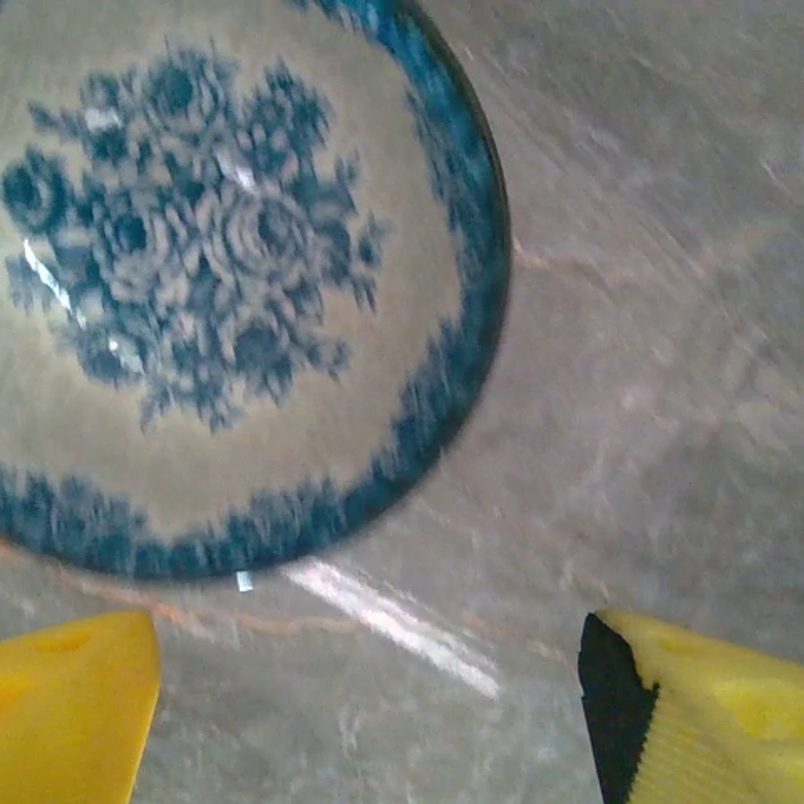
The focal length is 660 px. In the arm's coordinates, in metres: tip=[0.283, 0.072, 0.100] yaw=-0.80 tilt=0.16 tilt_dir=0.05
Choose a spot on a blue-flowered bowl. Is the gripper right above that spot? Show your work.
Blue-flowered bowl: at (159, 285)
Where the gripper would land: (341, 524)
Gap right in the image ~ -0.037 m
Gap up in the image ~ 0.040 m
Image right, in the arm's axes = (cos(yaw), sin(yaw)) = (cos(-0.80), sin(-0.80)) = (0.697, -0.717)
Image up, in the arm's axes = (-sin(yaw), cos(yaw)) = (0.717, 0.697)
Move = gap right * image right + gap up * image up = -0.037 * (0.697, -0.717) + 0.040 * (0.717, 0.697) = (0.003, 0.054) m
Target = tip + move = (0.283, 0.072) + (0.003, 0.054) = (0.286, 0.126) m
Length of the move = sqrt(0.003**2 + 0.054**2) = 0.054 m
Lined up (within 0.02 m)? 0.054 >= 0.02, so no
